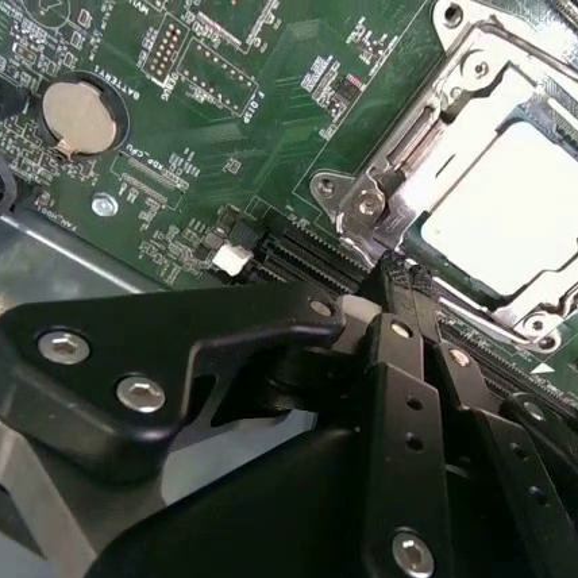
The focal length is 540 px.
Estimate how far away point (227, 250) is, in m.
0.153
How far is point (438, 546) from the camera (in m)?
0.066
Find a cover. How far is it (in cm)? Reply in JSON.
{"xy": [481, 119], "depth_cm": 13.9}
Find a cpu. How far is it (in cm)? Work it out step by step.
Pixel: (530, 216)
Opposite edges: (469, 273), (569, 156)
Apparent size = sqrt((569 - 469)**2 + (273 - 156)**2) = 154 px
Physical size ~ 4.3 cm
Depth = focal length * physical size / apparent size = 540 * 4.3 / 154 = 15.1 cm
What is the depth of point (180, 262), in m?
0.176
